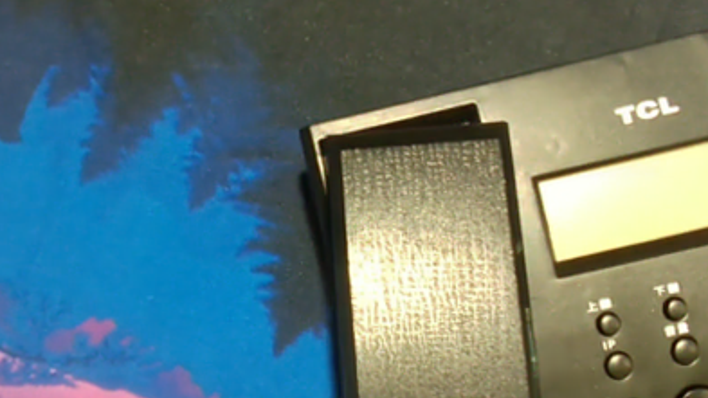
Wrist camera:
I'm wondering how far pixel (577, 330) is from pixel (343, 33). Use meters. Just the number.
0.133
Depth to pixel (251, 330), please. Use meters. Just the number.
0.273
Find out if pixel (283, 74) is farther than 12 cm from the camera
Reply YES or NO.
YES
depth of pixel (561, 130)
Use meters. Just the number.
0.237
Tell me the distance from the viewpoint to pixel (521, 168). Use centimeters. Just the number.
23.5
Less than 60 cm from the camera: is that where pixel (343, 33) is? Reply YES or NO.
YES
